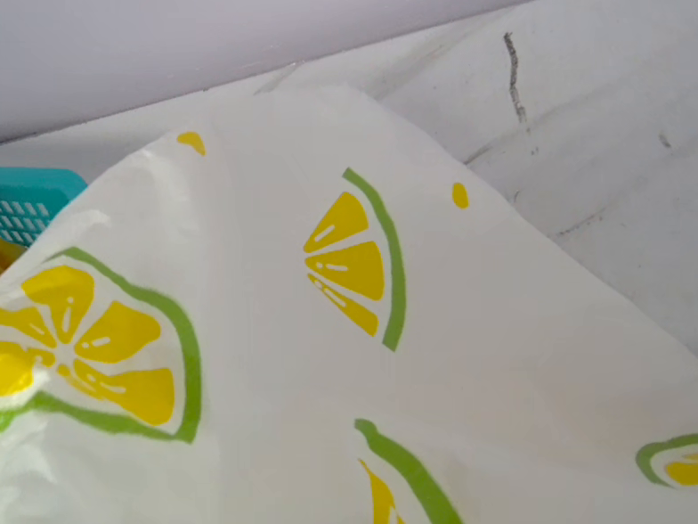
How far off is point (341,28) from whoever took this picture (cm)? Just the number. -> 47.5
Estimate the camera's range to point (529,187). Give it in cm. Just the number. -> 38.3
Work out how far point (190,161) is from the camera's viewpoint. Give it in cm. Just the number. -> 18.3
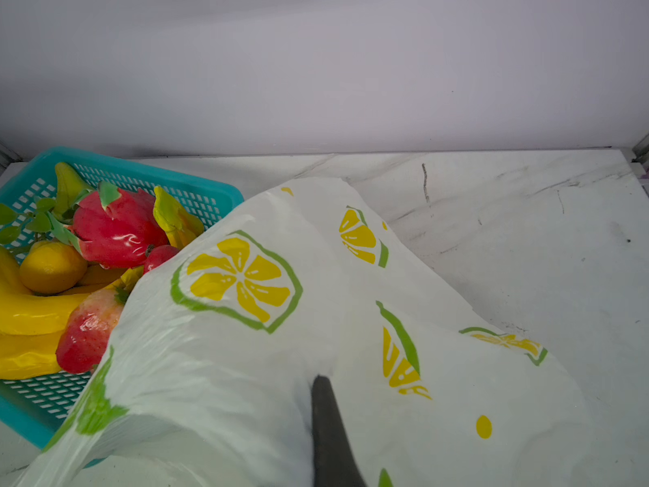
How far off is point (343,16) from whoever took this picture (cm)? Just the number. -> 31.6
Estimate the camera's range to point (261,241). Give it in cm. Just the number. -> 14.8
Work out how far point (250,92) is from the camera's viewpoint. Give it in cm. Just the number. -> 40.1
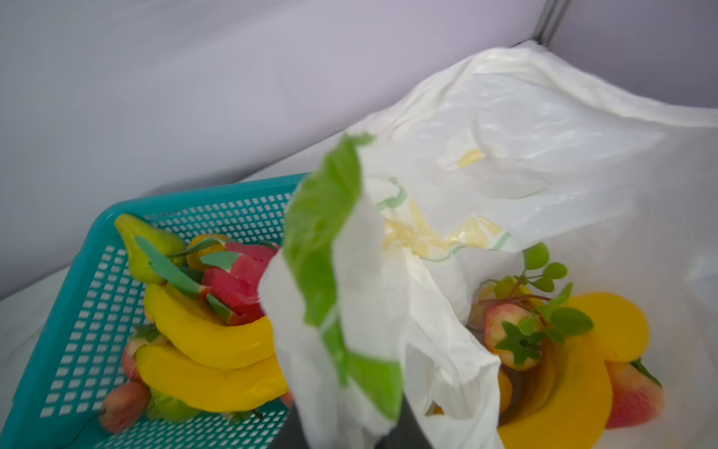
How far off is point (165,118) from whoever took this picture (cm)? Just the number. -> 34.8
Estimate the camera's range to point (589,375). Give it in cm. Just the number. -> 19.9
Work out how far point (116,196) is from the camera's viewpoint. Give it in cm. Just the number. -> 39.5
